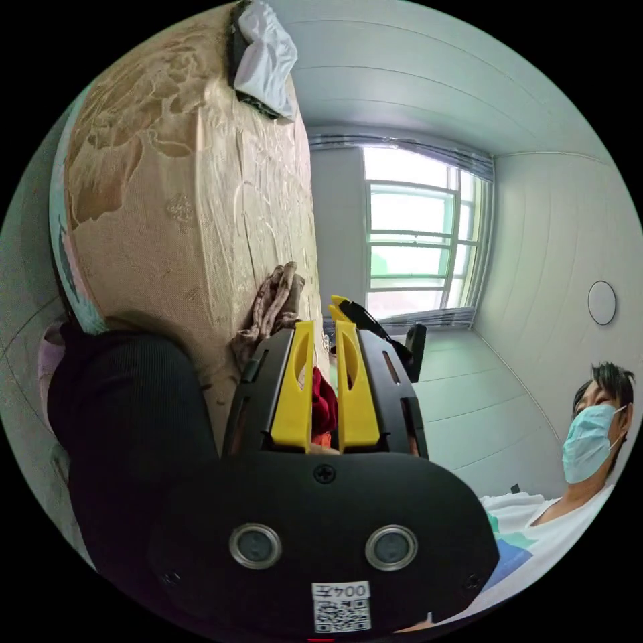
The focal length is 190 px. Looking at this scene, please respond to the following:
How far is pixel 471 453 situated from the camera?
1377mm

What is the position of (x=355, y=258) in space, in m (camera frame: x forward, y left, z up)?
(2.624, -0.435, 1.022)

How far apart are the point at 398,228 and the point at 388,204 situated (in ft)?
1.30

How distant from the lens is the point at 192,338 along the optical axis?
200 mm

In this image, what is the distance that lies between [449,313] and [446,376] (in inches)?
53.70

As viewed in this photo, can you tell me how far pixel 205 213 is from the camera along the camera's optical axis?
173 millimetres

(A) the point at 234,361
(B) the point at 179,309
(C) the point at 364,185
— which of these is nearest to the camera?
(B) the point at 179,309

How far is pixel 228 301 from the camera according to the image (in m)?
0.24

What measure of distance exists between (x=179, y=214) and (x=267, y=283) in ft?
0.81

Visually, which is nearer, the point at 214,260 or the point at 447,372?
the point at 214,260

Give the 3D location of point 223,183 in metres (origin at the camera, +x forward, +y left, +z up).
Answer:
(0.192, 0.141, 0.200)

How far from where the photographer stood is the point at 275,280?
39.2 centimetres

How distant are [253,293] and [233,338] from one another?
11.2 cm

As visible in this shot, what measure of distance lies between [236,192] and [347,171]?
2.63m

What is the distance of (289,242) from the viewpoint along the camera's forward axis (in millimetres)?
663

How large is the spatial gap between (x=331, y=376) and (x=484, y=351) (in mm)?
2795

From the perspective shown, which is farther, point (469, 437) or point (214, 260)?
point (469, 437)

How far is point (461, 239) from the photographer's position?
8.358ft

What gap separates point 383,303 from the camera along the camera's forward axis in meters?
3.16

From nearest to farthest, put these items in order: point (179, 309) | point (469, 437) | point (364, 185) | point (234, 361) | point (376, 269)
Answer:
point (179, 309), point (234, 361), point (469, 437), point (364, 185), point (376, 269)

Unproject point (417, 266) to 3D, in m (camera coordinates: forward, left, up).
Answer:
(2.841, -1.538, 1.038)

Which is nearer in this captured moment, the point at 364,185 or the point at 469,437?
the point at 469,437

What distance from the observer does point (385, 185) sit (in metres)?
2.16
